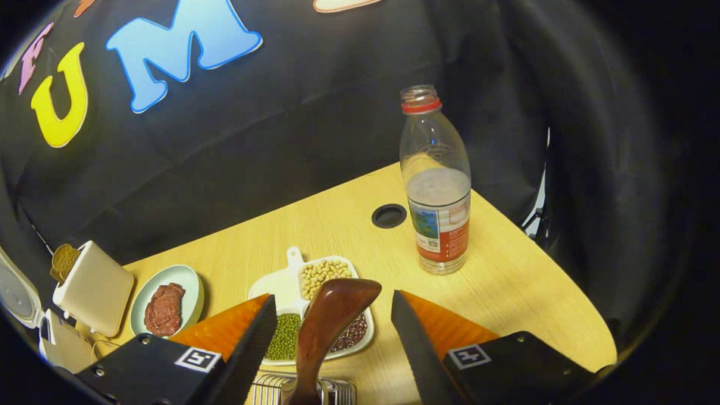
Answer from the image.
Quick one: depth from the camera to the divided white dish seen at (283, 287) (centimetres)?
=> 28.7 centimetres
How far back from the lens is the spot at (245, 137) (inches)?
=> 18.0 inches
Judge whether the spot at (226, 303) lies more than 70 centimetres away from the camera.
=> no
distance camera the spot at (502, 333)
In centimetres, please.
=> 17.2 centimetres
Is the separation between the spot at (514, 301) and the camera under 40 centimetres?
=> yes
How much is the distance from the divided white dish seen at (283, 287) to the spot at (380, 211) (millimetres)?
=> 188 millimetres
